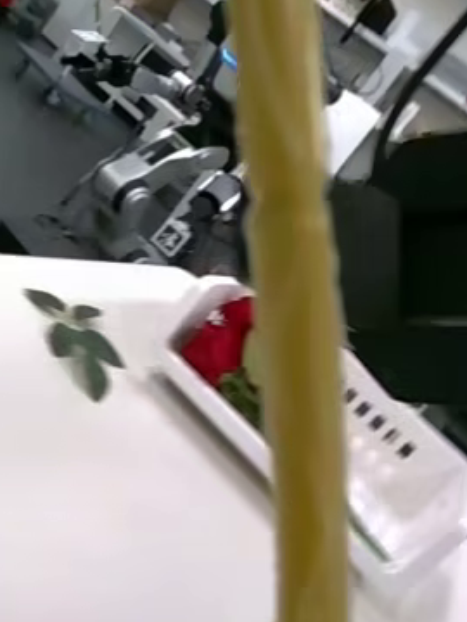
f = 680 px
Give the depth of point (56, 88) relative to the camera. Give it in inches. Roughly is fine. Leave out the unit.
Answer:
204
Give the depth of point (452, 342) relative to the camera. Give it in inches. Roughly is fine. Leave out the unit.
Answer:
6
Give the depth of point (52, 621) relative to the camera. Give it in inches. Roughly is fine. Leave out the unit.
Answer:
15
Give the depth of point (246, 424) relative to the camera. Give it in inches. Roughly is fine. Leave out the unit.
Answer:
27
